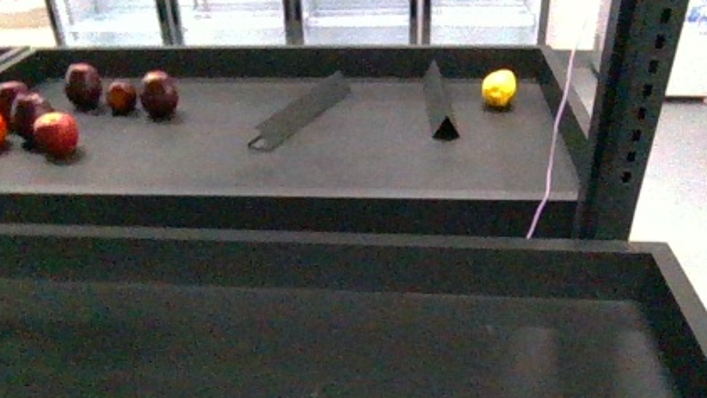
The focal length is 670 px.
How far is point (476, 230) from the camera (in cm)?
89.0
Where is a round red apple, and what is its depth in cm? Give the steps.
Location: (56, 130)
Edge pixels: (34, 136), (78, 136)
Span in the image = 78 - 34 = 44 px
Real span ≈ 7.2 cm
Depth = focal length × real span / span in the image = 670 × 7.2 / 44 = 109.6 cm
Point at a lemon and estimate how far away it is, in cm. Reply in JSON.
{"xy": [499, 84], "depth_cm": 130.9}
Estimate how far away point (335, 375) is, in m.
0.70
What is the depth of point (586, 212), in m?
0.81
